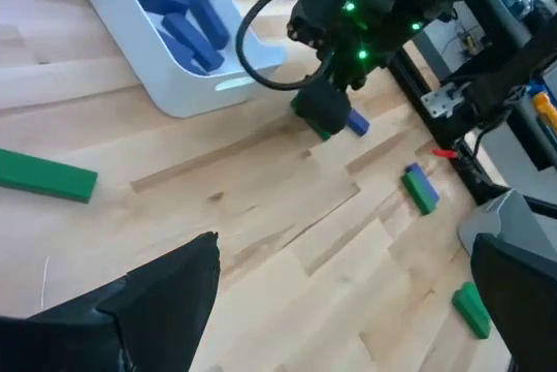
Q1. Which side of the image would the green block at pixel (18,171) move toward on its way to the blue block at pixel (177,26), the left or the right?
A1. right

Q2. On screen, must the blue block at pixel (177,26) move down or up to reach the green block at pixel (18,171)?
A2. down

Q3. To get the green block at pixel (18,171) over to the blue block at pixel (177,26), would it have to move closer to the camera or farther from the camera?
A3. farther

